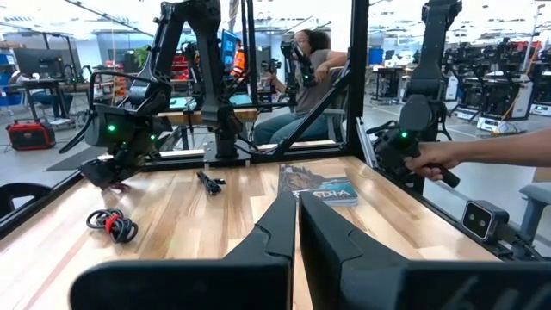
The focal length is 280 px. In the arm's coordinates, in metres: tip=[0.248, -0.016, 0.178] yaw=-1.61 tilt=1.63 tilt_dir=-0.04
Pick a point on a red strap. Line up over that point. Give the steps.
Red strap: pixel (115, 216)
Spot straight below the gripper: below the image
Gap right in the image ≈ -0.283 m
Gap up in the image ≈ 0.307 m
Image right, in the arm's axes = (cos(yaw), sin(yaw)) = (cos(-1.61), sin(-1.61)) = (-0.039, -0.999)
Image up, in the arm's axes = (-sin(yaw), cos(yaw)) = (0.999, -0.039)
Move = gap right × image right + gap up × image up = -0.283 × (-0.039, -0.999) + 0.307 × (0.999, -0.039) = (0.318, 0.271) m
Target = tip + move = (0.248, -0.016) + (0.318, 0.271) = (0.566, 0.255) m
Length of the move = √(0.318² + 0.271²) = 0.418 m
Lined up already (within 0.02 m)? 0.418 ≥ 0.02, so no
